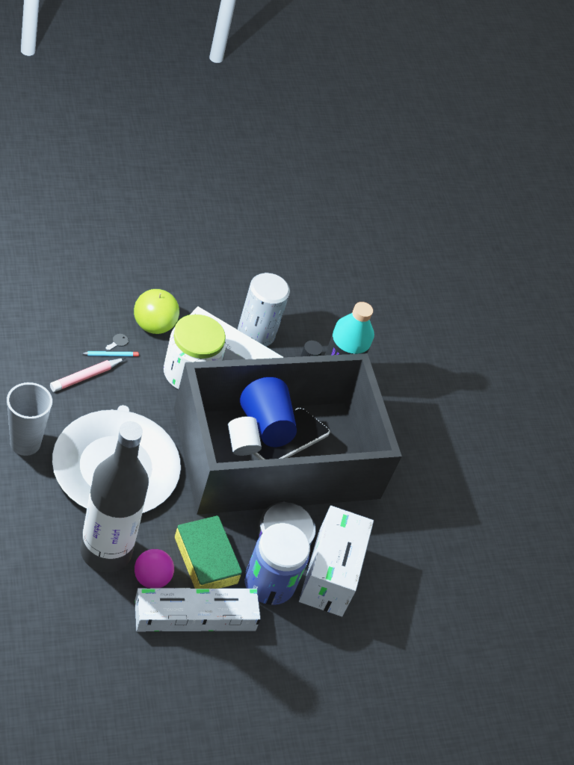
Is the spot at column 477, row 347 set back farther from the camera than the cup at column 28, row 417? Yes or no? Yes
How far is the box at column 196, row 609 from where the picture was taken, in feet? 5.9 ft
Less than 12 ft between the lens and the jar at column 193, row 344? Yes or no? Yes
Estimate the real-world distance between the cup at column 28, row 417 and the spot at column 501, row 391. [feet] 2.8 ft
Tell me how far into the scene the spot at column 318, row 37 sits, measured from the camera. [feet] 9.0 ft
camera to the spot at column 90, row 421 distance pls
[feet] 6.5 ft
